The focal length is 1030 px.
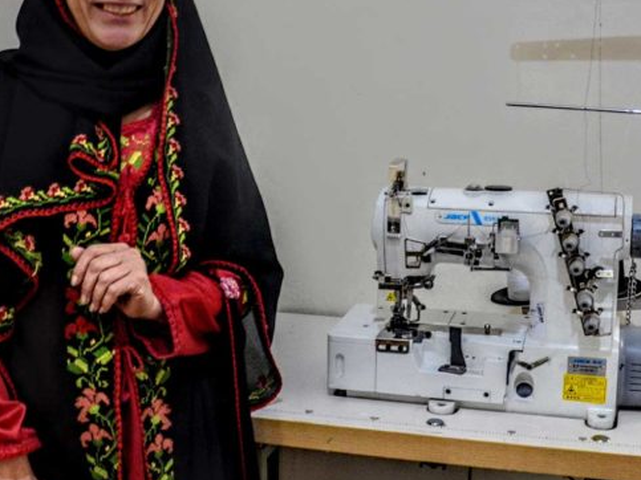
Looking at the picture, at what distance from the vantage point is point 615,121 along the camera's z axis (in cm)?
192

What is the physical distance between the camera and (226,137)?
1424mm

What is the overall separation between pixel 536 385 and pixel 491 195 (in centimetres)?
30

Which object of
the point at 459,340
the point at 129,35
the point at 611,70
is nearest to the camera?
the point at 129,35

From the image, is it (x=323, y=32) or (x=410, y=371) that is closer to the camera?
(x=410, y=371)

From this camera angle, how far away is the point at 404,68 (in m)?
1.99

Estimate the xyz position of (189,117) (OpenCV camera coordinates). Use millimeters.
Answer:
(-176, -165, 1379)

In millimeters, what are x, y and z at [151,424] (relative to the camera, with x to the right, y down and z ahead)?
(-228, 250, 1400)

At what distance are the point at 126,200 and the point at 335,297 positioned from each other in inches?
32.9

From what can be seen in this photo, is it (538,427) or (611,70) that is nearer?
(538,427)

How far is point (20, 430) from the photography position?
1.34 m

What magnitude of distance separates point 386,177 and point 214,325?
752 millimetres

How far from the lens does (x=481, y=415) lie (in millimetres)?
1589

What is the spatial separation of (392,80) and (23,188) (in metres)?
0.89

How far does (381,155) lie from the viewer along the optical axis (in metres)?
2.03

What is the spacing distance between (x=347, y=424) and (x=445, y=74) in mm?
759

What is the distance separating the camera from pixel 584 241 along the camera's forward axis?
1.55 metres

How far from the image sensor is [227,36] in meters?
2.06

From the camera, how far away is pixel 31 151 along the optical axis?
1322 millimetres

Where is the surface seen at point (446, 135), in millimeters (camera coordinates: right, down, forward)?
(246, -204, 1999)

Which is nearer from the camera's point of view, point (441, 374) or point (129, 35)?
point (129, 35)

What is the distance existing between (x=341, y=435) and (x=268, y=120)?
0.76 metres

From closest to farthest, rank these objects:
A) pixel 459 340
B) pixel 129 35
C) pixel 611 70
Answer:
1. pixel 129 35
2. pixel 459 340
3. pixel 611 70
